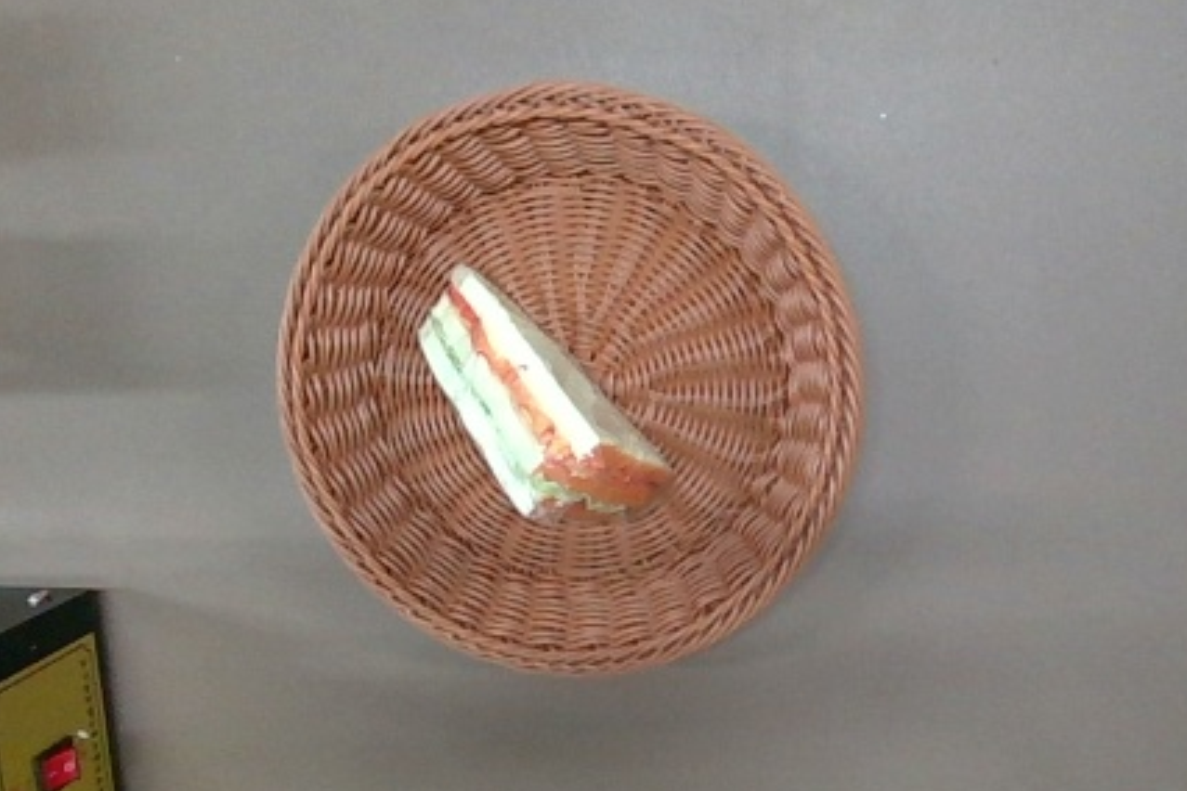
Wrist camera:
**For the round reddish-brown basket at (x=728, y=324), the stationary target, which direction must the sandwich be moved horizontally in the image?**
Right

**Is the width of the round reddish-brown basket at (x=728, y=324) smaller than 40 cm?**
Yep

